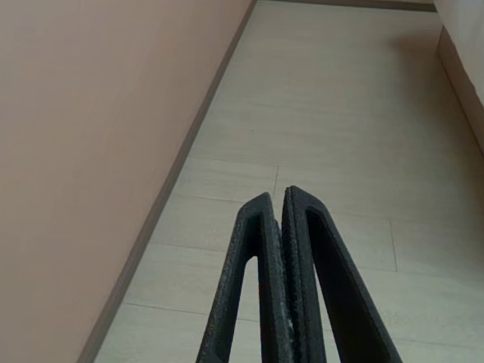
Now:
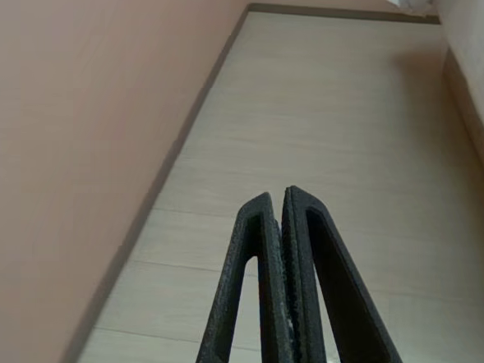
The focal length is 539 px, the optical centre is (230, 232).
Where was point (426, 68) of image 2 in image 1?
[422, 49]
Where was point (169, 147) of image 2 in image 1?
[199, 107]
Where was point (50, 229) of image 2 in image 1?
[125, 147]
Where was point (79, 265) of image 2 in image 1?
[140, 185]
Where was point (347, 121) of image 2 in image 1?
[351, 91]
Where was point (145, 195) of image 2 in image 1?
[181, 143]
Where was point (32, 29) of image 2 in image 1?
out of view
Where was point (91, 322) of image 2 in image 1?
[145, 238]
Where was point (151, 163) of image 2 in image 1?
[186, 117]
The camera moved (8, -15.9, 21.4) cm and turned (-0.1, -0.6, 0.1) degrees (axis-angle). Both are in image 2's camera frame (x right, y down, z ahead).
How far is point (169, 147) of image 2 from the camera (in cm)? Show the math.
Match in image 1: (199, 107)
Lens distortion: small
Without the rotation = (199, 107) rotated by (0.1, 0.6, -0.1) degrees = (204, 106)
Parallax in y = 106 - 147 = -41 px
Pixels from centre = 106 - 232 = -126 px
Depth = (focal length * move down - pixels from centre * move ahead) / parallax = (539 * (-15.9) - (-126) * 21.4) / (-41) = (-8570.1 - (-2696.4)) / (-41) = -5873.7 / (-41) = 143.3 cm
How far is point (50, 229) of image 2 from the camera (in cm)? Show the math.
Match in image 1: (125, 147)
Lens distortion: small
Without the rotation = (125, 147) rotated by (0.1, 0.6, -0.1) degrees = (131, 146)
Parallax in y = 146 - 229 = -83 px
Pixels from centre = 146 - 232 = -86 px
Depth = (focal length * move down - pixels from centre * move ahead) / parallax = (539 * (-15.9) - (-86) * 21.4) / (-83) = (-8570.1 - (-1840.4)) / (-83) = -6729.7 / (-83) = 81.1 cm
